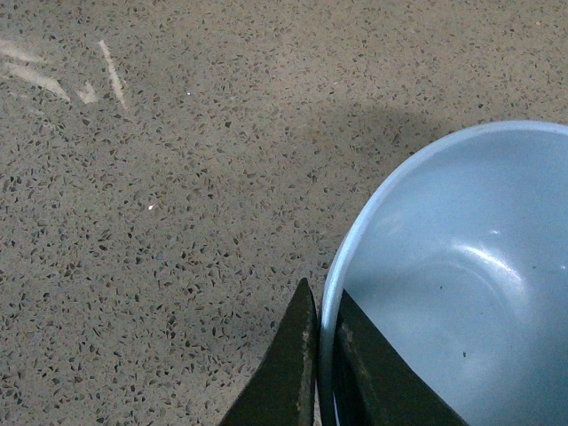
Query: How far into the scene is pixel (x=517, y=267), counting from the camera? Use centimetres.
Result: 13.1 centimetres.
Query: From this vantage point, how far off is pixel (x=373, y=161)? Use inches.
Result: 6.6 inches.
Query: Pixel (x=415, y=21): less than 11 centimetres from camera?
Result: No.
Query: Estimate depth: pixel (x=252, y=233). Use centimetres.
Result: 15.0 centimetres.
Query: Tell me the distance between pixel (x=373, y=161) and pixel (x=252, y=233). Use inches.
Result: 2.6 inches.
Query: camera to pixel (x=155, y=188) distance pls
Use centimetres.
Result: 15.2 centimetres.
